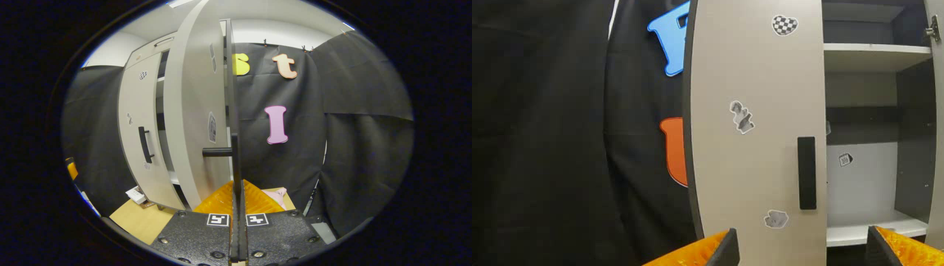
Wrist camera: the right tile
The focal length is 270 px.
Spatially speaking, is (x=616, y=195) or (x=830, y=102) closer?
(x=830, y=102)

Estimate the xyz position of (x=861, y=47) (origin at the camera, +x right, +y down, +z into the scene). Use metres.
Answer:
(0.269, -0.183, 0.394)

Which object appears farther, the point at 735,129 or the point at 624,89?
the point at 624,89

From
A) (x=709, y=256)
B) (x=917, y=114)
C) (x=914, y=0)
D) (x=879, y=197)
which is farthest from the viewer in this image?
(x=879, y=197)

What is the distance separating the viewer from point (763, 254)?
1.574 ft

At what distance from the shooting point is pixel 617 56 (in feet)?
3.44

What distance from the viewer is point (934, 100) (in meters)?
0.36

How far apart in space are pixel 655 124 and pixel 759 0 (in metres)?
0.70

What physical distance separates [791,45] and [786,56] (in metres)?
0.03

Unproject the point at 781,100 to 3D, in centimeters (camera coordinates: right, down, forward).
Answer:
(12.7, -6.5, 43.9)

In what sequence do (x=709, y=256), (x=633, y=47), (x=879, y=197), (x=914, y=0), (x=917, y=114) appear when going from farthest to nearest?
1. (x=633, y=47)
2. (x=879, y=197)
3. (x=917, y=114)
4. (x=914, y=0)
5. (x=709, y=256)

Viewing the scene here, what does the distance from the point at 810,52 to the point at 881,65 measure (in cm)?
24.4

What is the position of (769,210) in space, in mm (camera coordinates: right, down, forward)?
(106, 166, 463)

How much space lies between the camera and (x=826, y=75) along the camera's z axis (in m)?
0.65

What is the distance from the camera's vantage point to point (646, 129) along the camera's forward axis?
1.04 meters

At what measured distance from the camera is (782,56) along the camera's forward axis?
434mm

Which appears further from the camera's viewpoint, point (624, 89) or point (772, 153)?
point (624, 89)

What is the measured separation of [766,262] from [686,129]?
345 millimetres

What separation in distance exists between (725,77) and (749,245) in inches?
14.68

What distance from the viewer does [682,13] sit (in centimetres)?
99.2

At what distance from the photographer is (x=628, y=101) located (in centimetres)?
104.8

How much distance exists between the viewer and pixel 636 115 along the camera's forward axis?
1.04 meters

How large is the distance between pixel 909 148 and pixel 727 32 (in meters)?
0.53
